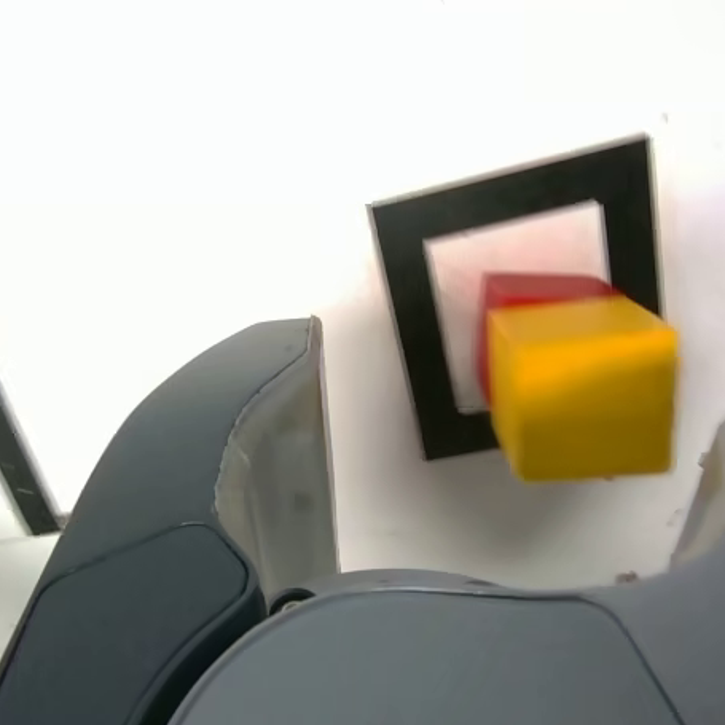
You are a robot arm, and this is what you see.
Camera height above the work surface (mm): 233
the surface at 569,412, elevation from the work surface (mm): 84
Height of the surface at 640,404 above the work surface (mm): 85
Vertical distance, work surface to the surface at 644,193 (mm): 0
